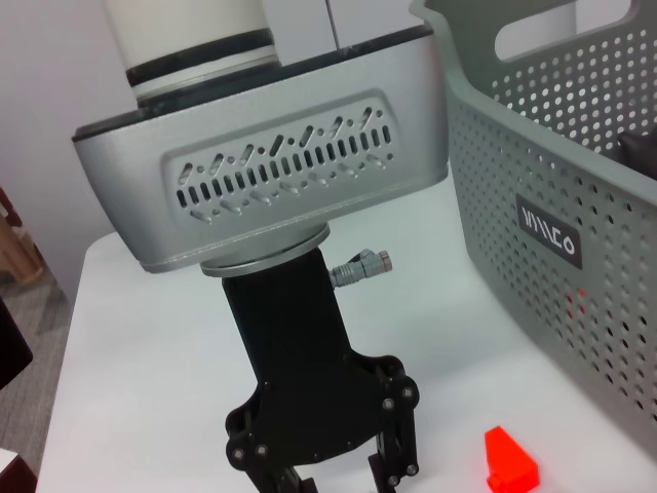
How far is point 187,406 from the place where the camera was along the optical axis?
0.424 meters

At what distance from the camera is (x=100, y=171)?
7.75 inches

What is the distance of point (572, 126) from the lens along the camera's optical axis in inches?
19.15

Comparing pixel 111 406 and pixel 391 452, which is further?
pixel 111 406

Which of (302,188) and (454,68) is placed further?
(454,68)

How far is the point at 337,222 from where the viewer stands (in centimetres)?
58.3

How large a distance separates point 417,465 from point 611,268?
0.130 metres

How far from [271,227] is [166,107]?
0.051m

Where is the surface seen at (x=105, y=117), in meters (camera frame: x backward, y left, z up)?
(-0.665, 0.243, 0.141)

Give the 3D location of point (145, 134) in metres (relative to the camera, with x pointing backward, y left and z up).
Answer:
(-0.192, 0.058, 0.036)

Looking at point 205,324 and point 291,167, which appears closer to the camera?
point 291,167

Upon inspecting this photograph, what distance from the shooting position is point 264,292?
241mm

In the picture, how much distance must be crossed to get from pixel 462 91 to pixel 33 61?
474 mm

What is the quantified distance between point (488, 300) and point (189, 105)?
29.8 cm

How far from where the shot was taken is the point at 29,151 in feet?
2.195

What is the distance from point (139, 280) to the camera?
1.925ft

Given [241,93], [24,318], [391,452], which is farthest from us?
[24,318]

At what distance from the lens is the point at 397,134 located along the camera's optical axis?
211 mm

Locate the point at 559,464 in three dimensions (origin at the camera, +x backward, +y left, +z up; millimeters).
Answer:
(-317, -114, -108)

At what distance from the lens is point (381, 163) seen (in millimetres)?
214

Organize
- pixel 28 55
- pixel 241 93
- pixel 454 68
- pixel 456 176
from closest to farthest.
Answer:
pixel 241 93
pixel 454 68
pixel 456 176
pixel 28 55

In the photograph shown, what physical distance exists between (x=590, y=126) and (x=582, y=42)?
66 mm

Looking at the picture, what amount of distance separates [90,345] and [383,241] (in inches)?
10.16
